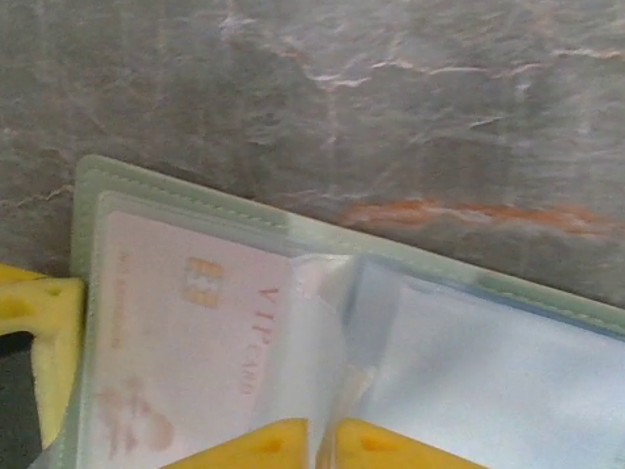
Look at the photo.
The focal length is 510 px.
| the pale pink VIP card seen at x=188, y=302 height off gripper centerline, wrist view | up: 0.4cm |
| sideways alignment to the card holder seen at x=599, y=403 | right: 5.9cm |
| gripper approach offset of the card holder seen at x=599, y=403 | 1.5cm |
